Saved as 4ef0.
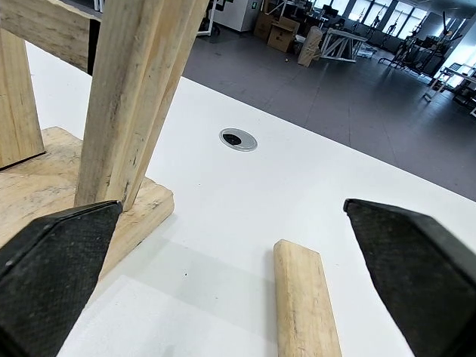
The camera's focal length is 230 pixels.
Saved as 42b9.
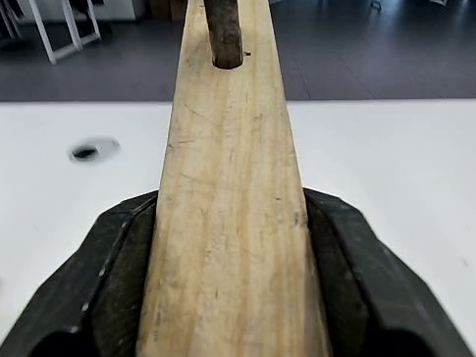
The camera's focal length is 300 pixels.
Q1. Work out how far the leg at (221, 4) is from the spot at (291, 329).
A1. 9.7 cm.

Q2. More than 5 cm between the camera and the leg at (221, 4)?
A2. Yes.

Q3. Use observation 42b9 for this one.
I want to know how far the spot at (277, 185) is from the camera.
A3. 8.4 cm.

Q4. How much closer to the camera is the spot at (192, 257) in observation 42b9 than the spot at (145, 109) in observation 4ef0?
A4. 3.7 cm.

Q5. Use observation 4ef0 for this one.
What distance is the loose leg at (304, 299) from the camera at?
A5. 15.4 cm.

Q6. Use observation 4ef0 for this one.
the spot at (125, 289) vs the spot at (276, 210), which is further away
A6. The spot at (276, 210).

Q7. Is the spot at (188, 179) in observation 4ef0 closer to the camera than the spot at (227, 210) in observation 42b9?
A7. No.

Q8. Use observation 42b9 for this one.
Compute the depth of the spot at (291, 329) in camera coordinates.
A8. 6.4 cm.

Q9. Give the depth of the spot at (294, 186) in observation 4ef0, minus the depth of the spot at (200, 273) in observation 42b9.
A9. 22.3 cm.

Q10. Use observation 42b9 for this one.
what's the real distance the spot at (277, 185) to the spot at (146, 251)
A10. 3.9 cm.

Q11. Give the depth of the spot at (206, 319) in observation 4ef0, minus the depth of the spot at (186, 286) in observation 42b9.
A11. 8.0 cm.

